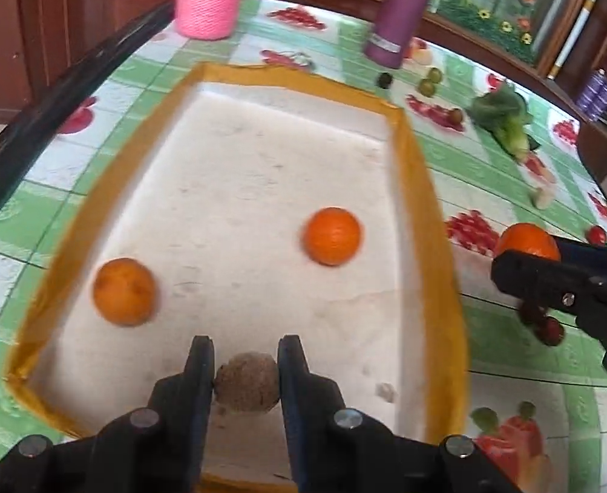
1. Estimate the camera's range to pixel (x=506, y=168). No need to be exact.
Roughly 42 cm from the viewpoint.
2. What's the camera's distance to pixel (x=492, y=267)? No need to be exact.
Approximately 14 cm.
3. Which is further off, pixel (x=213, y=168) or pixel (x=115, y=434)?
Pixel (x=213, y=168) is farther.
